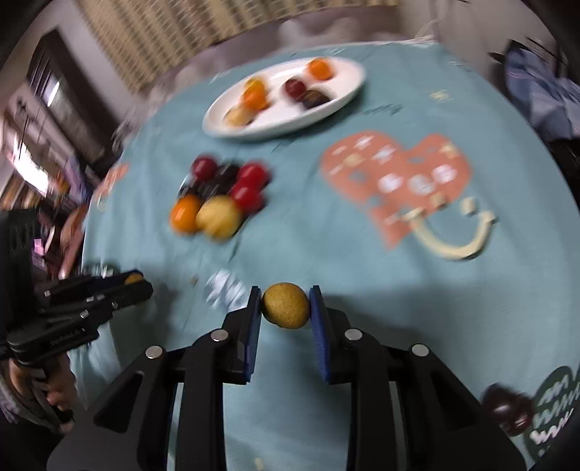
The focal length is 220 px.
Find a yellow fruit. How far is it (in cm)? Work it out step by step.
Location: (285, 303)
Edge pixels: (286, 282), (286, 328)
Apparent span = 328 − 282 = 46 px
True span ≈ 2.5 cm
Distance from the camera = focal length × true span / apparent span = 220 × 2.5 / 46 = 12.0 cm
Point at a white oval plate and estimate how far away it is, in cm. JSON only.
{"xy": [353, 77], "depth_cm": 25.9}
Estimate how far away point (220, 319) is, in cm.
17.3
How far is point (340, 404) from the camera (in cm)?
11.1
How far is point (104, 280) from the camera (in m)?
0.153
